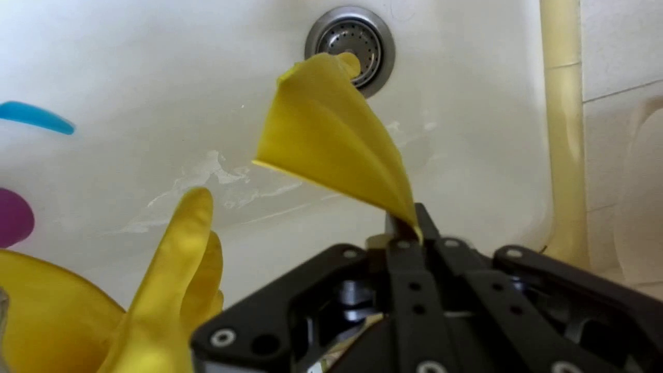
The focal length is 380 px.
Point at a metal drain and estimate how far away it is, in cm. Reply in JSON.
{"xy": [348, 30], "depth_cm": 45.9}
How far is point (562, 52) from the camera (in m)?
0.317
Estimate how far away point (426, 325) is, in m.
0.082
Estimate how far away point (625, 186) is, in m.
0.361
